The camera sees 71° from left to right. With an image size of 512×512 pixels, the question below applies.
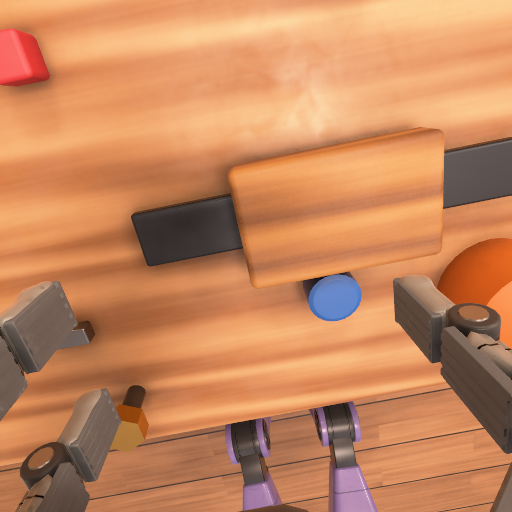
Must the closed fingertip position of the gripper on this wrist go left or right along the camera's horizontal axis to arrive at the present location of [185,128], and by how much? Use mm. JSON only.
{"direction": "left", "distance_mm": 51}

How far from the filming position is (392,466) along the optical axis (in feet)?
5.183

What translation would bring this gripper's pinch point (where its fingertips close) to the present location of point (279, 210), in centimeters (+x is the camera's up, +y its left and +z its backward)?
(6.5, -2.4, -11.8)

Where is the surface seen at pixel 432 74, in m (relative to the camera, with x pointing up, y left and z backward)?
(0.143, -0.139, -0.282)

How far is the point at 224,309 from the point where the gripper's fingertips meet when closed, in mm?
208

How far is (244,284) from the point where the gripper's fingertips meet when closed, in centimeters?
19.5

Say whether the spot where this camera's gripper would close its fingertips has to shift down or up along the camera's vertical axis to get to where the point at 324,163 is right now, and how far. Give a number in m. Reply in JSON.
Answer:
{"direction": "up", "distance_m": 0.097}

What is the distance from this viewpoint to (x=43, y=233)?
0.316 m

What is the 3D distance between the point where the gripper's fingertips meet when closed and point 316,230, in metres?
0.146

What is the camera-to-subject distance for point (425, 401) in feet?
4.719

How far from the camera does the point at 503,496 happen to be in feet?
0.216

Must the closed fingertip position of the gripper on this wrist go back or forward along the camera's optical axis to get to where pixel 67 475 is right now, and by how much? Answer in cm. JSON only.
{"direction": "back", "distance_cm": 2.9}

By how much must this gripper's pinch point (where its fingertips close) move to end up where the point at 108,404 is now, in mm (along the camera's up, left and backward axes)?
(-35, 59, -6)

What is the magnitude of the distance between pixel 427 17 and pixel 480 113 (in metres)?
0.088

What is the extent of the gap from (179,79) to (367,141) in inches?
5.91

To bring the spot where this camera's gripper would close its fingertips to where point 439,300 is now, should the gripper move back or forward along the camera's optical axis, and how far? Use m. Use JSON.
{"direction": "back", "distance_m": 0.027}

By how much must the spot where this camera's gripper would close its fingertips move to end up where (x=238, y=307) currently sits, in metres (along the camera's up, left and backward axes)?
(-0.021, 0.012, -0.205)

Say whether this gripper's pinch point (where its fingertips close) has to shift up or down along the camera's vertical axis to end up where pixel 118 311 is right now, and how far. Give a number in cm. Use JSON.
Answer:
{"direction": "down", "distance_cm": 2.4}

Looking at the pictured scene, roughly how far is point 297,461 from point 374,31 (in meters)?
1.647

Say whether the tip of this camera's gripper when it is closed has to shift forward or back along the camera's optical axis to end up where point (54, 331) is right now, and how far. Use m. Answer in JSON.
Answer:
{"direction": "back", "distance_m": 0.022}
